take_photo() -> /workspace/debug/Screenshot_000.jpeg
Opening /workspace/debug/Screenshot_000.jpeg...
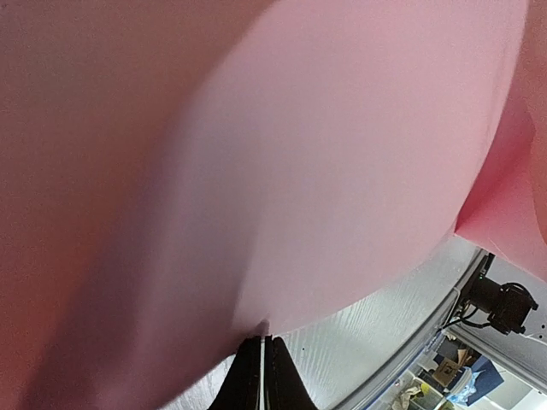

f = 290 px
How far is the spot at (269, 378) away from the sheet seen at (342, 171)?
Roughly 6 centimeters.
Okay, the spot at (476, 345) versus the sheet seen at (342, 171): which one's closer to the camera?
Looks like the sheet seen at (342, 171).
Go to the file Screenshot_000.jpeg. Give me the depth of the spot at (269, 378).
7 centimeters from the camera.
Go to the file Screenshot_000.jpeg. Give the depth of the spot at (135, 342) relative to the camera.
It's 6 centimeters away.
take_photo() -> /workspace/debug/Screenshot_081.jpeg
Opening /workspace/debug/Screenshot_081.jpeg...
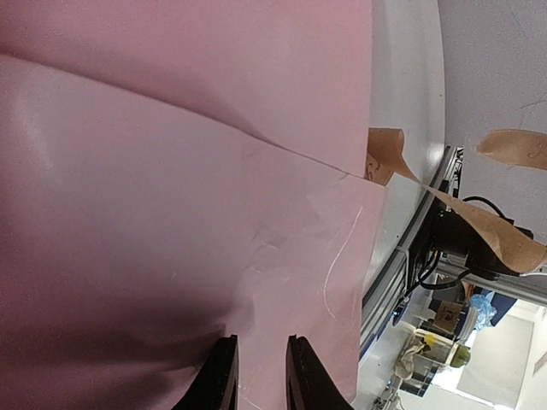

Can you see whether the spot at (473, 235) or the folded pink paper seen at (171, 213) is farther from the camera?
It's the spot at (473, 235).
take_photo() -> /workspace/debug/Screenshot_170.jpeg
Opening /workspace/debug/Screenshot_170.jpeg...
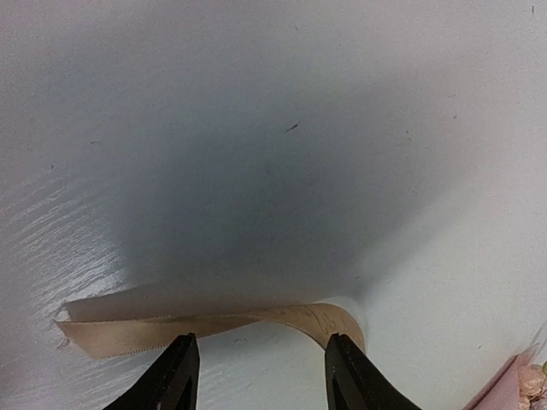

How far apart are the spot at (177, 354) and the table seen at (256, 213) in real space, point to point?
approx 5 centimeters
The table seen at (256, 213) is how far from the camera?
Maybe 10 centimeters.
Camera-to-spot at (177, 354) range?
Depth: 8 centimeters.
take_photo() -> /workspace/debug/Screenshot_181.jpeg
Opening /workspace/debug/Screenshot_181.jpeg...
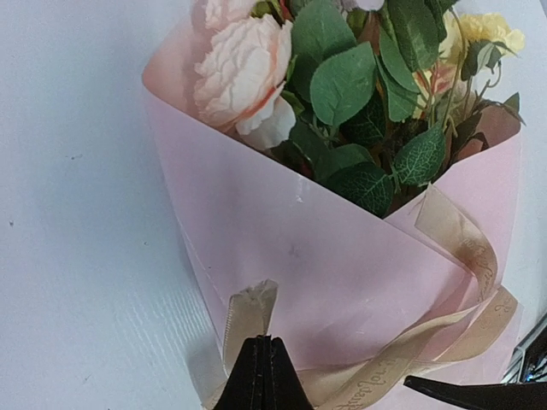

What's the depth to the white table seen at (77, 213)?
Depth: 15 centimeters.
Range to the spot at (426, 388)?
It's about 11 centimeters away.
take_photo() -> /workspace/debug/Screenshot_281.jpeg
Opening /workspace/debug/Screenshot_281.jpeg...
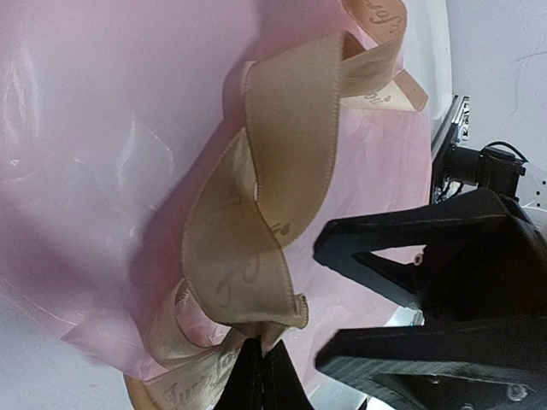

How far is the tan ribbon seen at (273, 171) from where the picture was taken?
8 centimeters, roughly.
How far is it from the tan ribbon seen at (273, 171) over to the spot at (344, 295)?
Around 13 centimeters.
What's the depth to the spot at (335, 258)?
Approximately 10 centimeters.
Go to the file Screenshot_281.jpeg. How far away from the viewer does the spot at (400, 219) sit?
About 9 centimeters from the camera.
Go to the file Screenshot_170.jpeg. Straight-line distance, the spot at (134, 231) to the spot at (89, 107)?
They're about 4 centimeters apart.
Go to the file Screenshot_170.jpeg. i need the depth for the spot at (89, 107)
The depth is 8 centimeters.
